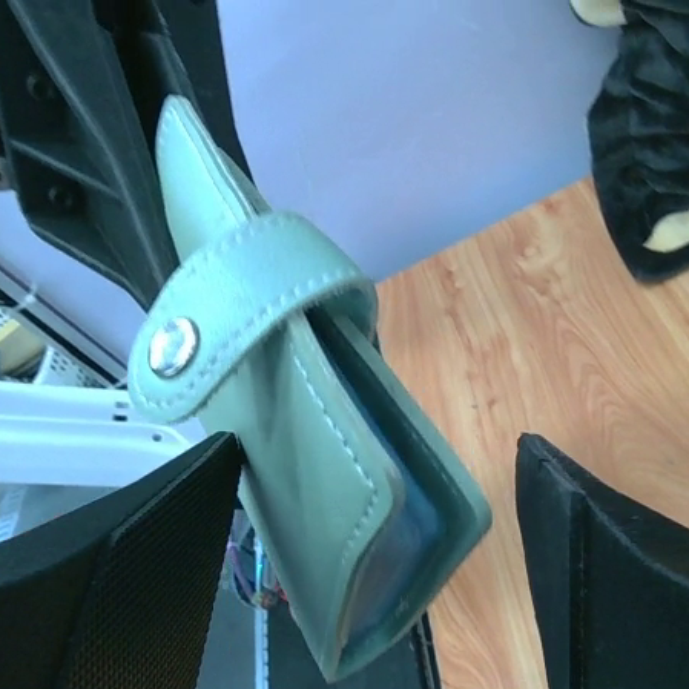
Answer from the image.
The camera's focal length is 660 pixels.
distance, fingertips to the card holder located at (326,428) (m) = 0.06
